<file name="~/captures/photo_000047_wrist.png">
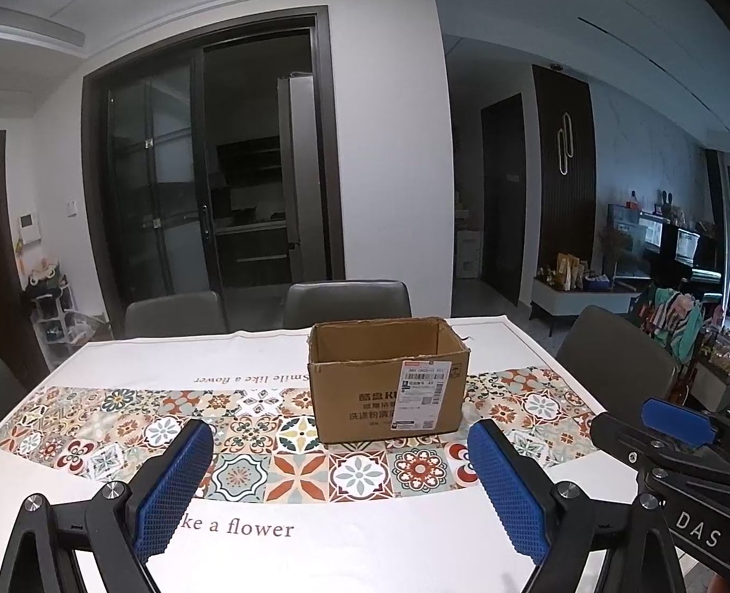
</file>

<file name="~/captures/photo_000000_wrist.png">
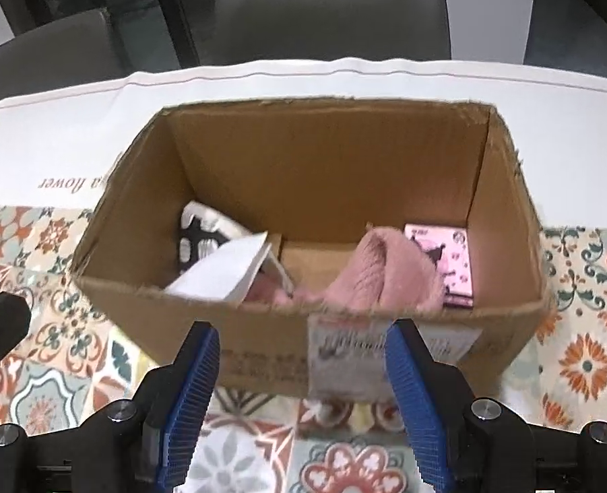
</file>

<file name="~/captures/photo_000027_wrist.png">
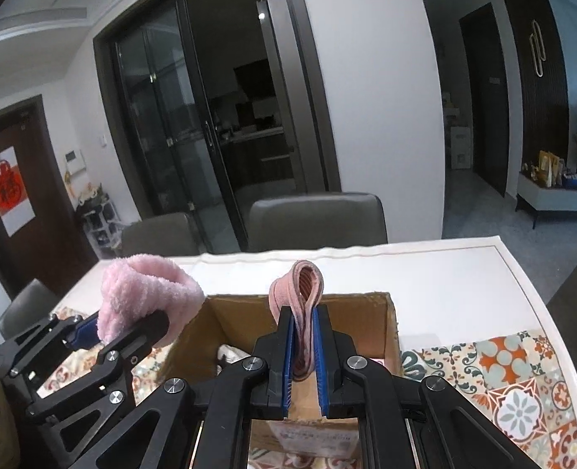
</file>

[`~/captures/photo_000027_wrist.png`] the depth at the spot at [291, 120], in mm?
About 1465 mm
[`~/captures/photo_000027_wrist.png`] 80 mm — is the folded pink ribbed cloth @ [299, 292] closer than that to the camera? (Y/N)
N
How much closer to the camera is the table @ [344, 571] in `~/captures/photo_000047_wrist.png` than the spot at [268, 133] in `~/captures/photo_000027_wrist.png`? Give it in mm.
2908 mm
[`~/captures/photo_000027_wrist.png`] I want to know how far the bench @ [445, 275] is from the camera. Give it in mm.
About 440 mm
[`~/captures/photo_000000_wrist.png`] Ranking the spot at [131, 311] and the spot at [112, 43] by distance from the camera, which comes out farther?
The spot at [112, 43]
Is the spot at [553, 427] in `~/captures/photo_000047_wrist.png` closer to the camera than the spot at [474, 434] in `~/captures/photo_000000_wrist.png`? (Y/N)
N
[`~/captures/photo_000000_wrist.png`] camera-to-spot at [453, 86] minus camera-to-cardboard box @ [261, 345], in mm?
About 286 mm
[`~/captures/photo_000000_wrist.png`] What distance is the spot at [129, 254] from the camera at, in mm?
About 246 mm
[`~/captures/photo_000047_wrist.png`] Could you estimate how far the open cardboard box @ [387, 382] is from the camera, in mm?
About 451 mm
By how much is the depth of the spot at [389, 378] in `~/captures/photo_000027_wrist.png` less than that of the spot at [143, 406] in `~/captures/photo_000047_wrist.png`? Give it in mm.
488 mm
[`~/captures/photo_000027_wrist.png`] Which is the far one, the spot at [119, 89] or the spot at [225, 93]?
The spot at [225, 93]
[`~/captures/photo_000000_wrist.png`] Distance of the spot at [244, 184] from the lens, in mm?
About 316 mm
